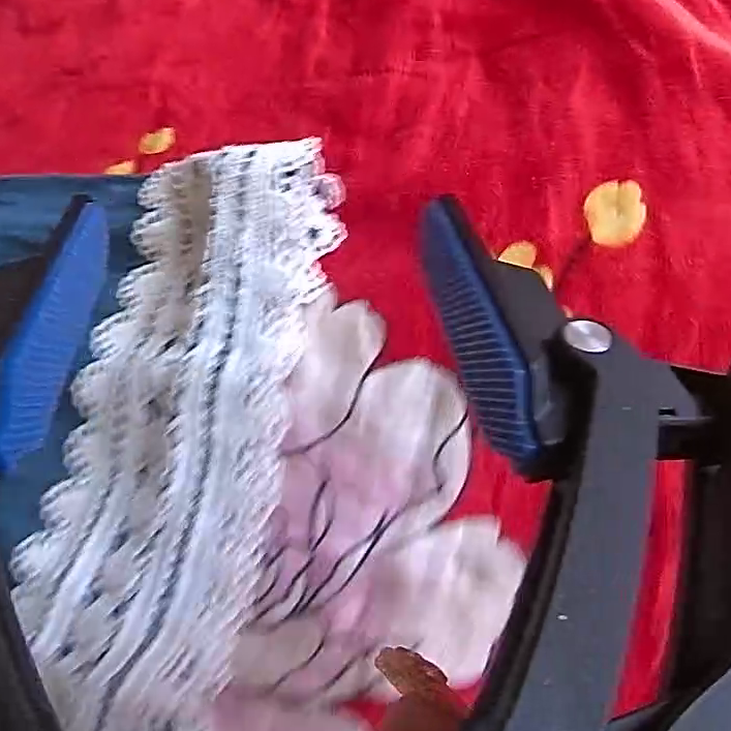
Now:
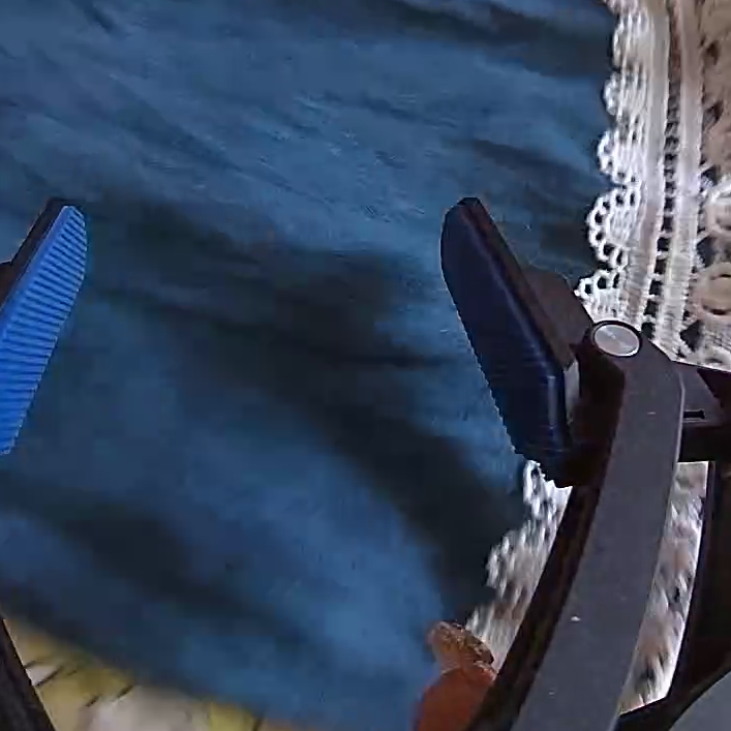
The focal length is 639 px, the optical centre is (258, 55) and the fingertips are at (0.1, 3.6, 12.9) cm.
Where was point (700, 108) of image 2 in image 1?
[183, 283]
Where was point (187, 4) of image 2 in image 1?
out of view
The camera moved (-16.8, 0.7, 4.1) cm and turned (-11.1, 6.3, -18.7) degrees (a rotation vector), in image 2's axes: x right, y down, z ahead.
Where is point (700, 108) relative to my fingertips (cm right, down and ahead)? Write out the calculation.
Match in image 1: (183, 283)
Lens distortion: too large to triangulate
Estimated depth ≈ 13.3 cm
Right of the camera ≈ 11.2 cm
Down from the camera ≈ 1.3 cm
From the fingertips = (right, down, depth) − fingertips = (11.2, 1.3, 13.3) − (0.1, 3.6, 12.9) = (11.1, -2.3, 0.4) cm
Is that point where the fingertips would close? no
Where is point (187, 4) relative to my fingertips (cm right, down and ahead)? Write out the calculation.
Match in image 1: out of view, so can't triangulate
Estimated depth ≈ 19.8 cm
Right of the camera = (x − centre x) × depth / focal length = (187 − 258) × 19.8 / 639 = -2.2 cm
Down from the camera = (y − centre y) × depth / focal length = (4 − 55) × 19.8 / 639 = -1.6 cm
From the fingertips = (right, down, depth) − fingertips = (-2.2, -1.6, 19.8) − (0.1, 3.6, 12.9) = (-2.3, -5.2, 6.9) cm
Is that point where the fingertips would close? no
